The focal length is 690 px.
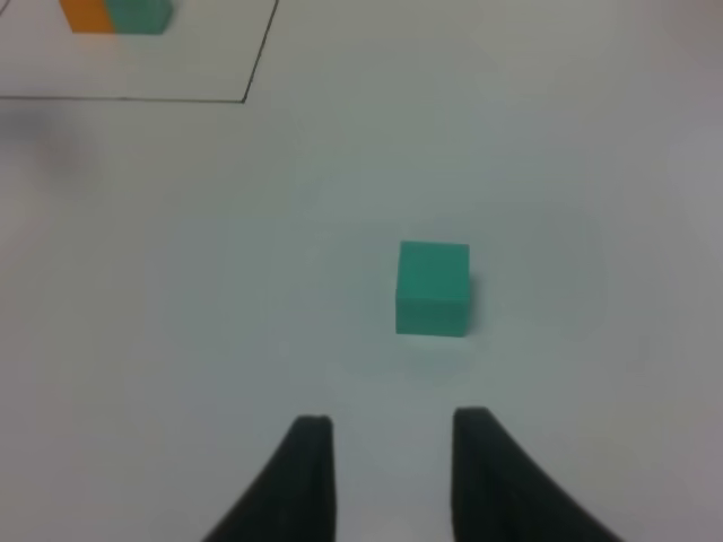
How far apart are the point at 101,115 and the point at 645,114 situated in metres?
0.409

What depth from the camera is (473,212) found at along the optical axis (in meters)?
0.458

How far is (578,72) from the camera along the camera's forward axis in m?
0.541

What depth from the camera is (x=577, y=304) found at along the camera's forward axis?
1.344ft

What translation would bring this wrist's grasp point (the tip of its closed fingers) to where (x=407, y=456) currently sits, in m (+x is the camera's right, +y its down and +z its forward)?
(0.020, 0.066, 0.237)

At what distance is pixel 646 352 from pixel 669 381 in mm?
19

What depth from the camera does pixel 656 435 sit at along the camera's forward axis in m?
0.359

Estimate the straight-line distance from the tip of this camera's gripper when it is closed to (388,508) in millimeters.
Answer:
238

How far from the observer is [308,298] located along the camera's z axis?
1.380 feet

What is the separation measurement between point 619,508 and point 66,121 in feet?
1.519

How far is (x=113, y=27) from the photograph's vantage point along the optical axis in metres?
0.594

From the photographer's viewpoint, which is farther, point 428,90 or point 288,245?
point 428,90

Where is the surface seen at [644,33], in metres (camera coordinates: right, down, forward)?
(0.230, -0.196, 0.569)

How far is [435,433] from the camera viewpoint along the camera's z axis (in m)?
0.364

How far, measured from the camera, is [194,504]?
34.7 cm

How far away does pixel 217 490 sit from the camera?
1.149 feet

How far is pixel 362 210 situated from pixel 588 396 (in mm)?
186

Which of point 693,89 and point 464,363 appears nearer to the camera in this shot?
point 464,363

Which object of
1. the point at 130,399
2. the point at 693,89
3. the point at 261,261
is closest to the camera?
the point at 130,399

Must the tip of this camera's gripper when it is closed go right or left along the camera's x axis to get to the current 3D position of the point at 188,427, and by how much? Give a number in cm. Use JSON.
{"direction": "left", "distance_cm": 9.7}

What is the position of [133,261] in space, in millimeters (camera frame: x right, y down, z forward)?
(-148, -7, 444)

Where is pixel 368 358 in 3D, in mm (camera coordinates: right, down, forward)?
(3, 50, 393)

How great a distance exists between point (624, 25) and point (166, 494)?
1.644ft

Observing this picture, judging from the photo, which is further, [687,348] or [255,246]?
[255,246]

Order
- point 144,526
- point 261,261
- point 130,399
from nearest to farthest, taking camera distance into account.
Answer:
1. point 144,526
2. point 130,399
3. point 261,261

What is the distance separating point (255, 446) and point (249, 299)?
0.096m

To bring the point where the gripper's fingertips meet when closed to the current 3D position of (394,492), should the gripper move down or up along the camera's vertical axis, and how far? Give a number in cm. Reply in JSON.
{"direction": "down", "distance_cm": 8.1}
